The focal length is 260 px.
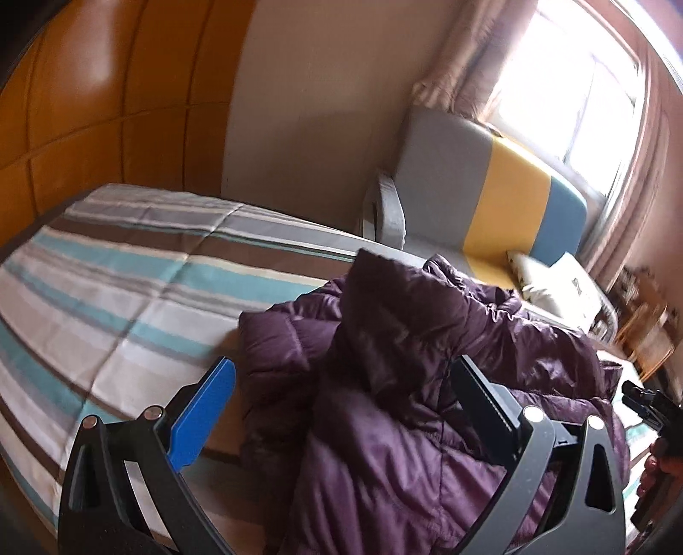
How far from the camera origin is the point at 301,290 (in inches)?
12.05

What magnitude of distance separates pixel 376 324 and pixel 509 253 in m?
1.161

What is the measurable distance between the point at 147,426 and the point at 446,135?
115.6 centimetres

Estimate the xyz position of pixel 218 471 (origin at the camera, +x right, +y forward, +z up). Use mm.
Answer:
(-87, 137, -133)

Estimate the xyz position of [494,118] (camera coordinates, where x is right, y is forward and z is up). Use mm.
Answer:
(832, 1029, 903)

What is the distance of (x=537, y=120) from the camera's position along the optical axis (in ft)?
3.188

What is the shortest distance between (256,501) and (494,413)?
16.4 centimetres

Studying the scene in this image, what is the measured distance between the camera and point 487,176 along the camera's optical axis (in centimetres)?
91.5

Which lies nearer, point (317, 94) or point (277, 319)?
point (277, 319)

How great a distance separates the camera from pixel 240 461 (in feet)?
0.485

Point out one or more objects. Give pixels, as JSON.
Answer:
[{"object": "window", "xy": [576, 86]}, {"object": "striped bed", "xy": [107, 299]}]

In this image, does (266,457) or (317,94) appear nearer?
(266,457)

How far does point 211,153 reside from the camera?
118.8 centimetres

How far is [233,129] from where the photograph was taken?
1224 mm

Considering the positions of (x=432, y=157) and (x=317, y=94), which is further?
(x=317, y=94)

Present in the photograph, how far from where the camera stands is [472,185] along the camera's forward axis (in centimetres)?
94.0

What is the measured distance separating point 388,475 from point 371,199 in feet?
3.817

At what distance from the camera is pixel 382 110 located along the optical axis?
1.077 metres
